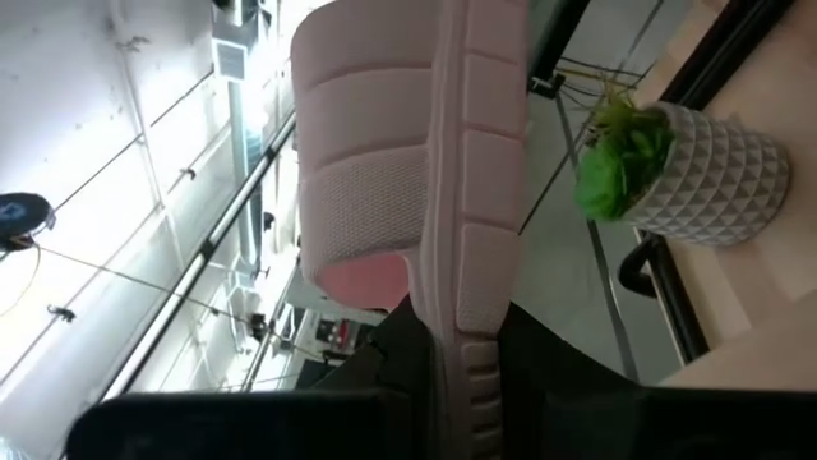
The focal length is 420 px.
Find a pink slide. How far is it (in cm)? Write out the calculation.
Pixel: (410, 65)
Endpoints: (303, 229), (516, 229)
Apparent size = 516 - 303 = 213 px
Real size: about 4.9 cm
Depth = focal length * real size / apparent size = 420 * 4.9 / 213 = 9.7 cm
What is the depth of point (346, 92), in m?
0.09
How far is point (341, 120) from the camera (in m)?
0.09
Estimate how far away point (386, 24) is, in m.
0.10
